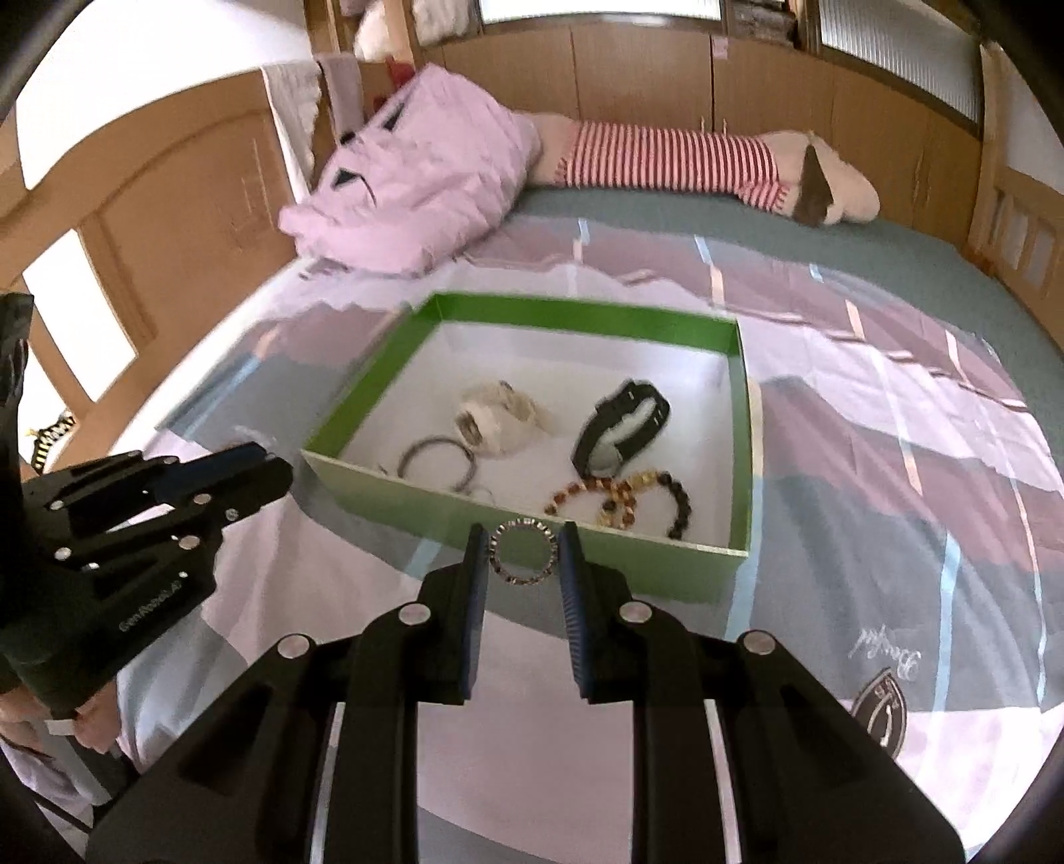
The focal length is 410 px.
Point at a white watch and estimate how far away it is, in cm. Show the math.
Position in the image: (497, 415)
Opposite edges: (460, 436), (533, 400)
Apparent span = √((533 - 460)² + (436 - 400)²) = 81 px
True span ≈ 6.4 cm
Depth = focal length × true span / apparent span = 410 × 6.4 / 81 = 32.4 cm
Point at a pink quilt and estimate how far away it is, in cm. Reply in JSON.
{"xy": [413, 193], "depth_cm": 57.4}
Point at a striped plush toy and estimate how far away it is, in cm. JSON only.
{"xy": [697, 163], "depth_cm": 73.1}
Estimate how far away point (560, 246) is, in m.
0.572
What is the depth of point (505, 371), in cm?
38.2
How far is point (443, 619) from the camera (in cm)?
7.8
